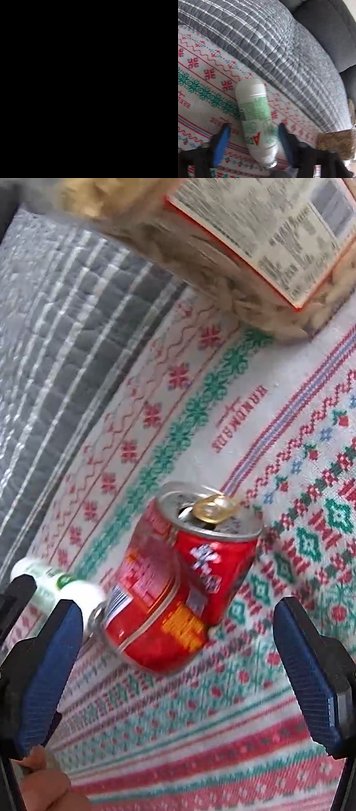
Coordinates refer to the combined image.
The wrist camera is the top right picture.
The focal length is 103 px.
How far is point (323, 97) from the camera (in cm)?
23.7
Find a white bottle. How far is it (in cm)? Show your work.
Pixel: (256, 120)
Edges: (242, 126), (271, 119)
Size in the image = √((271 - 242)² + (126 - 119)²) = 30 px
Physical size ≈ 3.5 cm
Distance = focal length · physical size / size in the image = 103 · 3.5 / 30 = 12.0 cm
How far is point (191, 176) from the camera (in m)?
0.081
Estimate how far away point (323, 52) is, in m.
0.452
